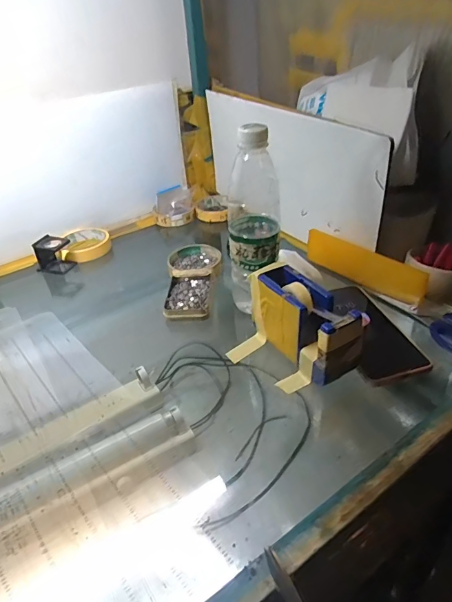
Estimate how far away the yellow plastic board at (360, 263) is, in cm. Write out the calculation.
Opposite edges: (307, 246), (426, 292)
Real size ≈ 17.9 cm
Apparent size = sqrt((426 - 307)^2 + (292 - 246)^2) = 128 px
Focal length ≈ 410 px
Distance from the camera = focal length * real size / apparent size = 410 * 17.9 / 128 = 57.3 cm
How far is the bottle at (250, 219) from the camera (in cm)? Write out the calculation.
Opposite edges: (249, 123), (249, 315)
Real size ≈ 22.9 cm
Apparent size = 315 - 123 = 192 px
Distance from the camera = focal length * real size / apparent size = 410 * 22.9 / 192 = 48.9 cm
